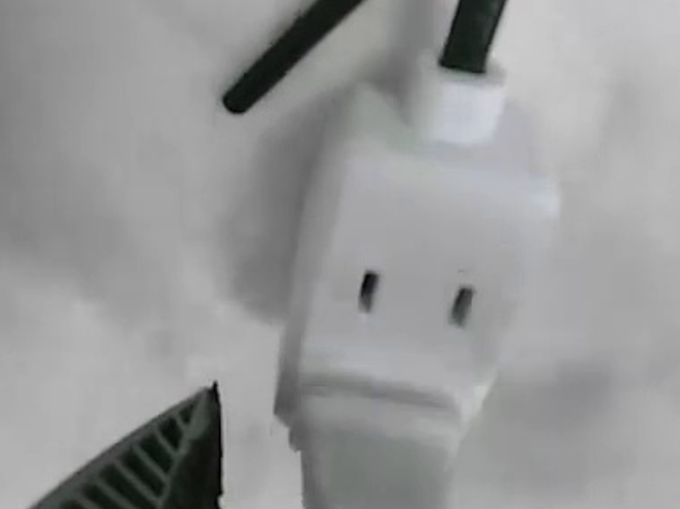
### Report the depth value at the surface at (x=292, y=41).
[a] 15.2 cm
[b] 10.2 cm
b

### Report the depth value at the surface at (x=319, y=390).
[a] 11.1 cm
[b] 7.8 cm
a

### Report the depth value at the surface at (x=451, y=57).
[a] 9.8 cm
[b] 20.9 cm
a

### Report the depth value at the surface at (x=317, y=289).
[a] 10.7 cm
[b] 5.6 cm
a

